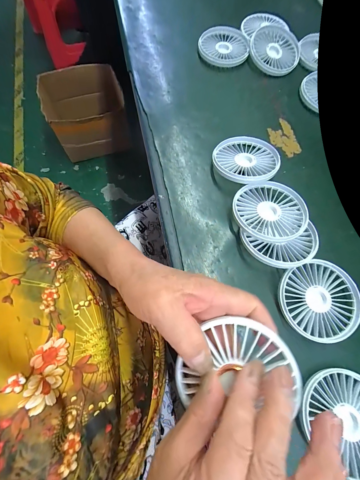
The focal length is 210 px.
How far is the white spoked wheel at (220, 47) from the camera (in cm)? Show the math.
Edge pixels: (197, 47), (249, 47)
Actual span ≈ 9.4 cm
Span in pixels = 249 - 197 = 52 px
Depth = focal length × actual span / span in pixels = 210 × 9.4 / 52 = 38.0 cm
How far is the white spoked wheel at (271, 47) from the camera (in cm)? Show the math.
Edge pixels: (274, 24), (274, 76)
Actual span ≈ 9.3 cm
Span in pixels = 76 - 24 = 52 px
Depth = focal length × actual span / span in pixels = 210 × 9.3 / 52 = 37.6 cm
